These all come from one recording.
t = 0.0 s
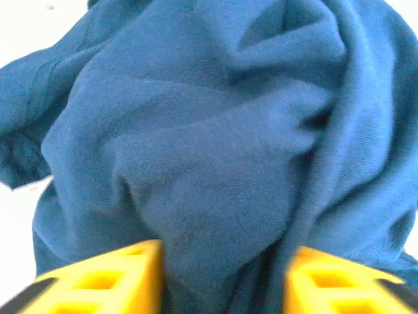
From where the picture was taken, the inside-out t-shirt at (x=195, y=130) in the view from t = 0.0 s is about 73 millimetres away.
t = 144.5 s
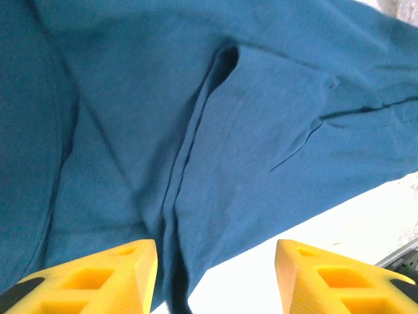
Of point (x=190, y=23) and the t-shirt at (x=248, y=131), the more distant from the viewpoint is the t-shirt at (x=248, y=131).
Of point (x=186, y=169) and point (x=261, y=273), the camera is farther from point (x=261, y=273).
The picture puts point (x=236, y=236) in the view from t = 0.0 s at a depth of 69 millimetres.
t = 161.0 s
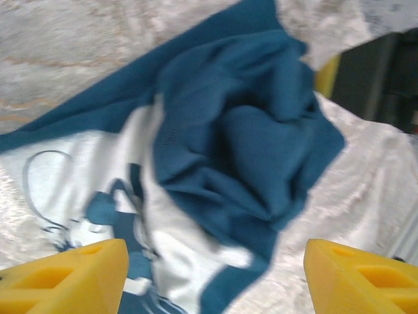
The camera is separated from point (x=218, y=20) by 252 millimetres.
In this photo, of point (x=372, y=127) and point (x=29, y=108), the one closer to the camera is point (x=29, y=108).
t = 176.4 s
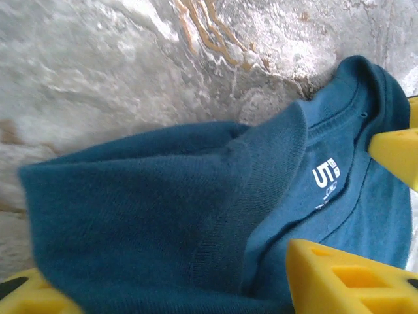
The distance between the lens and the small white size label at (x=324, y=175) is 140 millimetres.
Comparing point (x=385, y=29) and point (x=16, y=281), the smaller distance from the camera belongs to point (x=16, y=281).
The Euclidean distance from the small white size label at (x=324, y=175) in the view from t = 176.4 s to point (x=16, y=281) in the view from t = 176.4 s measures 136 millimetres.
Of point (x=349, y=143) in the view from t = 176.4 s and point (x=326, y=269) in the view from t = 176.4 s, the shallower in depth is point (x=326, y=269) in the view from t = 176.4 s.
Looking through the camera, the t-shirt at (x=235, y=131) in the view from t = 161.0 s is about 195 millimetres away.
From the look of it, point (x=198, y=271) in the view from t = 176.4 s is 82 millimetres from the camera.
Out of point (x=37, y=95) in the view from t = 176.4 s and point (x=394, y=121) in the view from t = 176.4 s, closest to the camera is point (x=37, y=95) in the view from t = 176.4 s.
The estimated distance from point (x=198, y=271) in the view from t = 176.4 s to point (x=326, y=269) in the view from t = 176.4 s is 38 millimetres.
